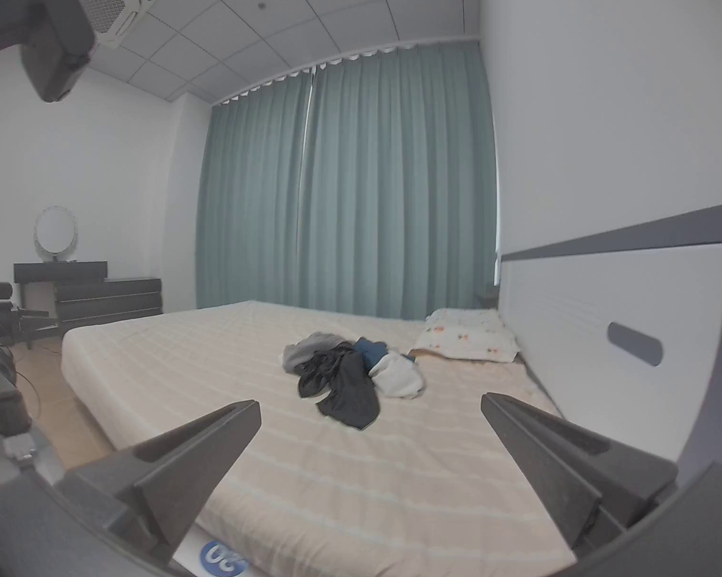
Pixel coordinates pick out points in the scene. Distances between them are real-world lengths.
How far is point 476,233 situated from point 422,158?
730mm

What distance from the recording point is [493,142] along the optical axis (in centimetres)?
156.5

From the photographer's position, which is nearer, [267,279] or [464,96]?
[464,96]

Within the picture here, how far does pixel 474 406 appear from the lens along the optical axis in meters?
0.590

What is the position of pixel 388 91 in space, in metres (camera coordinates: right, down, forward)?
(0.239, -1.746, 1.799)

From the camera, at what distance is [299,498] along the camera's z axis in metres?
0.316

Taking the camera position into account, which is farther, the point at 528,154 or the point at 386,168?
the point at 386,168

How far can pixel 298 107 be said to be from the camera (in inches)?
83.16

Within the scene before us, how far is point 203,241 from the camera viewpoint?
8.887 feet

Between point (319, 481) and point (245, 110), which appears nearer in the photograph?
point (319, 481)

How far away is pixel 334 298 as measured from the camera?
2142 millimetres

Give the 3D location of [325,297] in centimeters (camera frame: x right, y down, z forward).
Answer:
(-31.8, 8.1, 217.3)

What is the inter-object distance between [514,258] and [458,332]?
1.580 ft

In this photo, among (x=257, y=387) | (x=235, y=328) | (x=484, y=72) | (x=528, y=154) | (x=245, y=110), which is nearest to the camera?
(x=257, y=387)

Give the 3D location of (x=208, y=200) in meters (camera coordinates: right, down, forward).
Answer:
(-1.894, -1.068, 2.640)

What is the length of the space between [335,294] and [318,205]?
0.812 m

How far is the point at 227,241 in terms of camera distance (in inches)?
100.28

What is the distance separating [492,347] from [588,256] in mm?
537

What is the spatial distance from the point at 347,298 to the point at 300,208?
0.937 metres

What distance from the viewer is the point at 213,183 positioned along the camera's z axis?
259.3cm

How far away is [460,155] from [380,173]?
0.665m

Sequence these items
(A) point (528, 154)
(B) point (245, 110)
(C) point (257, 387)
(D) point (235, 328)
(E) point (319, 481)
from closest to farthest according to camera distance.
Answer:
1. (E) point (319, 481)
2. (C) point (257, 387)
3. (A) point (528, 154)
4. (D) point (235, 328)
5. (B) point (245, 110)

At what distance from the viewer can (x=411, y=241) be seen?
1879 mm
